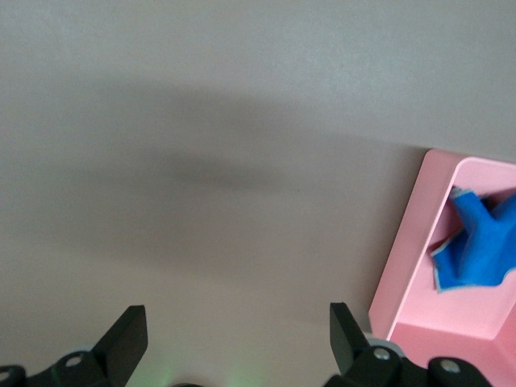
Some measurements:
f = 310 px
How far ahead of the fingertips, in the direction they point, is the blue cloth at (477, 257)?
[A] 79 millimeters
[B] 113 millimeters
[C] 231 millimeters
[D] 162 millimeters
C
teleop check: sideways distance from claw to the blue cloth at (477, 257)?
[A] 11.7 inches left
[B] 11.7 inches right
B
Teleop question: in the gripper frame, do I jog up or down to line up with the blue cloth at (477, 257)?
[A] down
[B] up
A
